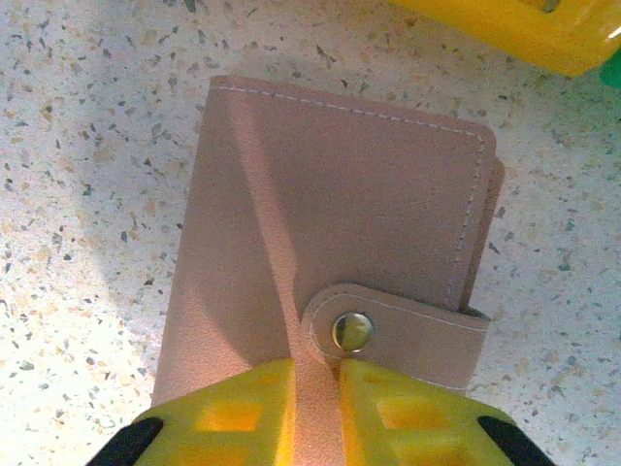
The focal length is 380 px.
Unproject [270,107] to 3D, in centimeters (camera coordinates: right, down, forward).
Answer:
(-1.0, -3.0, 8.7)

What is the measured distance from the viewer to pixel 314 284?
9.0 cm

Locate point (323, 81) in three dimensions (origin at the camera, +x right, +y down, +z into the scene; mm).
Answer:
(3, -43, 106)

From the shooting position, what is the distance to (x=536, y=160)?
0.105 meters

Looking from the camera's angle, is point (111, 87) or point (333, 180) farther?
point (111, 87)

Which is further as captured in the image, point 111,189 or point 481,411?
point 111,189

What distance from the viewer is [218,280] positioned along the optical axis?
9.1 cm

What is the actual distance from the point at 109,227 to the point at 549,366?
0.447 ft

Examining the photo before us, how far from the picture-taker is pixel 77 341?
0.380 ft

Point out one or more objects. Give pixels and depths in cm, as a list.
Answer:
- card holder (330, 223): 8.9 cm

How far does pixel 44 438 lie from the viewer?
0.391 feet

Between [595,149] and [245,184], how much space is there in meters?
0.096

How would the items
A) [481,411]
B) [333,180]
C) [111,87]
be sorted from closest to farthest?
[481,411] → [333,180] → [111,87]

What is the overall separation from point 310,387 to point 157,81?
0.306 ft

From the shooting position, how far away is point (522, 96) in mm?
104

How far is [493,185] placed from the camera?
3.91 inches

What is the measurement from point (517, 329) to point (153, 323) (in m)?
0.108

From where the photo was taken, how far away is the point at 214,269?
0.091 m
